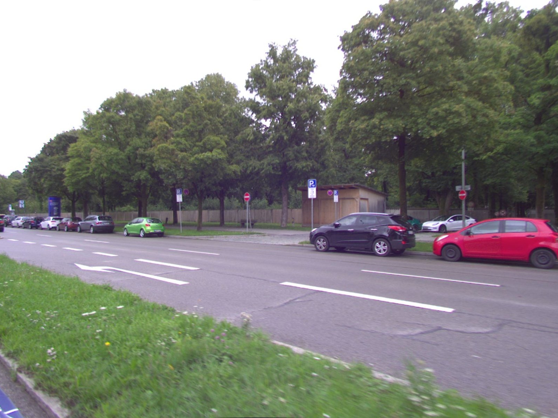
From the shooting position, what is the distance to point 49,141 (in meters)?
39.8

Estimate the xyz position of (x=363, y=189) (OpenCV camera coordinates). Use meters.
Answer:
(7.62, -1.69, 31.88)

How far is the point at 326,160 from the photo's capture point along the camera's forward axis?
29.2 meters

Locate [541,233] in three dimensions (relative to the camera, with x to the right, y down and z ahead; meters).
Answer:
(7.79, 0.70, 10.85)

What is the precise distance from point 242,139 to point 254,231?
24.6 feet

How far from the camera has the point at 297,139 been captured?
28440 mm

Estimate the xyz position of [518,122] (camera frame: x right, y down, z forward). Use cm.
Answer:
(1527, -539, 2315)

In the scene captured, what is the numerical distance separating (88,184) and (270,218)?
2159 centimetres

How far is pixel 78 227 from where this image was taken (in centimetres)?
3112

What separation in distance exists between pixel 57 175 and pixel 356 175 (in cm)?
3284

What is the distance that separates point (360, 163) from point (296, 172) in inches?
570

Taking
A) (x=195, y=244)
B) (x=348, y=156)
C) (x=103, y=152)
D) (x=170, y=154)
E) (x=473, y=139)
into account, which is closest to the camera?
(x=473, y=139)

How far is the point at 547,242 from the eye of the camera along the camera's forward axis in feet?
35.1

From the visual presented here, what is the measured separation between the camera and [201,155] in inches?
961

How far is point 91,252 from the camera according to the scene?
13.9 meters

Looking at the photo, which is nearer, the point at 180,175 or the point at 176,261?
the point at 176,261

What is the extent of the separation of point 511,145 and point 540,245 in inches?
478

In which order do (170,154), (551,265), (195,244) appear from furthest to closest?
(170,154) → (195,244) → (551,265)

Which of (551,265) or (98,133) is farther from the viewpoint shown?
(98,133)

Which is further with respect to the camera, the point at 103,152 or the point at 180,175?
the point at 103,152

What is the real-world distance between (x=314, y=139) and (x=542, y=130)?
14.5 meters

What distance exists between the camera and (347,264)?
10.8 metres

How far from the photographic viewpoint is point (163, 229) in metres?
25.0
